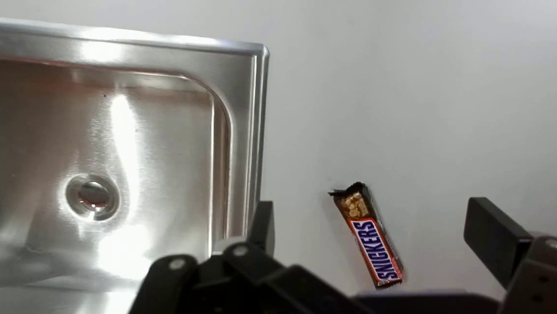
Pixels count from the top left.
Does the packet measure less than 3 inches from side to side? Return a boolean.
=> True
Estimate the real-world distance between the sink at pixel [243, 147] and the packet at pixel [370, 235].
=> About 5.9 inches
